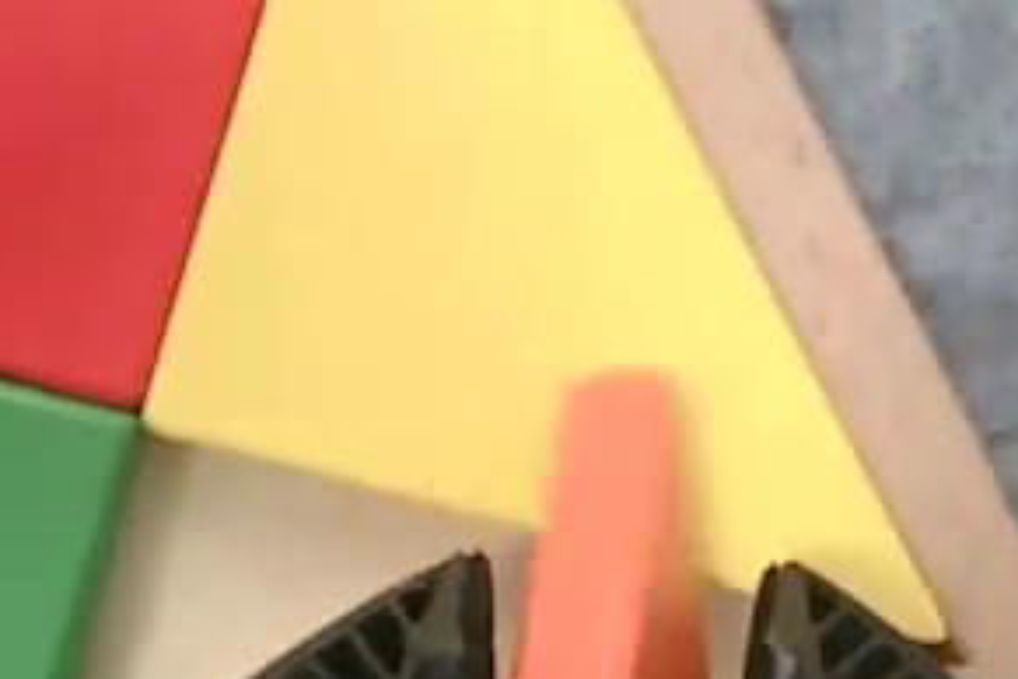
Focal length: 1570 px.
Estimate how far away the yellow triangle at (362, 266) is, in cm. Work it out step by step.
Real span ≈ 4.6 cm
Opposite edges: (153, 374), (676, 105)
Span in the image = √((676 − 153)² + (374 − 105)²) = 588 px
Depth = focal length × real span ÷ span in the image = 1570 × 4.6 ÷ 588 = 12.3 cm
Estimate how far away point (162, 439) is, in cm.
12.8
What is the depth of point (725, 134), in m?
0.129
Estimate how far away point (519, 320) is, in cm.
12.6
